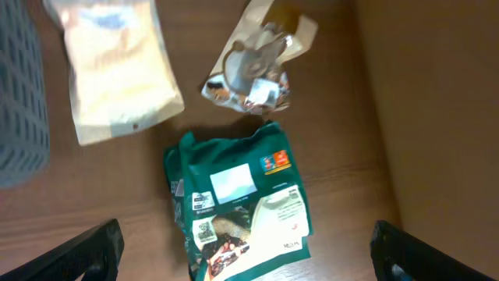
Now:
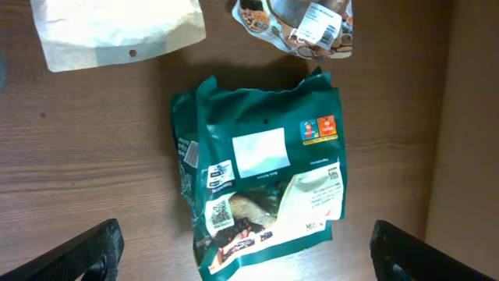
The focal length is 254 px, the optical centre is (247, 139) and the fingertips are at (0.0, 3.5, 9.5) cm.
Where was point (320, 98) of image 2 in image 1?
[272, 139]
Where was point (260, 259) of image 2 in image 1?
[247, 278]
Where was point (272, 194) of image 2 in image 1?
[245, 213]
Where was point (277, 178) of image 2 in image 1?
[248, 201]
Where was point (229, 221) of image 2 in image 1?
[213, 237]
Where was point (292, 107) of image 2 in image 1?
[252, 148]
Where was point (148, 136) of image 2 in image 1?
[147, 184]
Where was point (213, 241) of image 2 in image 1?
[202, 258]
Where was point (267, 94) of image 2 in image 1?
[233, 142]
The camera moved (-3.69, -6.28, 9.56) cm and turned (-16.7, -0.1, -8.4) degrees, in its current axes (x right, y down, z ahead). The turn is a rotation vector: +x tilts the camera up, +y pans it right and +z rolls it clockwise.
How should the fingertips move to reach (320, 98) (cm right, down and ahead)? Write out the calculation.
Same point in image 1: (272, 139)
Lens distortion: small
With the camera's turn undone = (272, 139) rotated by (16.7, 0.1, 8.4) degrees = (279, 67)
Shift in x = 279 - 320 = -41 px
Pixels from centre = 279 - 247 = 32 px
Depth = (focal length · move right - pixels from centre · move ahead) / shift = (254 · (-3.69) - 32 · 9.56) / (-41) = (-937.26 - 305.92) / (-41) = -1243.18 / (-41) = 30.3 cm
Right of the camera = (x - centre x) · depth / focal length = (320 - 247) · 30.3 / 254 = 8.7 cm
Down from the camera = (y - centre y) · depth / focal length = (98 - 139) · 30.3 / 254 = -4.9 cm
From the fingertips = (right, down, depth) - fingertips = (8.7, -4.9, 30.3) - (0.0, 3.5, 9.5) = (8.7, -8.4, 20.8) cm
If I closed now, would that point be between the fingertips? no
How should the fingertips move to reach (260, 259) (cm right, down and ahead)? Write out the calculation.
Same point in image 1: (247, 278)
Lens distortion: small
With the camera's turn undone = (247, 278) rotated by (16.7, 0.1, 8.4) degrees = (234, 192)
Shift in y = 192 - 259 = -67 px
Pixels from centre = 192 - 139 = 53 px
Depth = (focal length · move down - pixels from centre · move ahead) / shift = (254 · (-6.28) - 53 · 9.56) / (-67) = (-1595.12 - 506.68) / (-67) = -2101.8 / (-67) = 31.4 cm
Right of the camera = (x - centre x) · depth / focal length = (260 - 247) · 31.4 / 254 = 1.6 cm
Down from the camera = (y - centre y) · depth / focal length = (259 - 139) · 31.4 / 254 = 14.8 cm
From the fingertips = (right, down, depth) - fingertips = (1.6, 14.8, 31.4) - (0.0, 3.5, 9.5) = (1.6, 11.3, 21.9) cm
If I closed now, would that point be between the fingertips? no
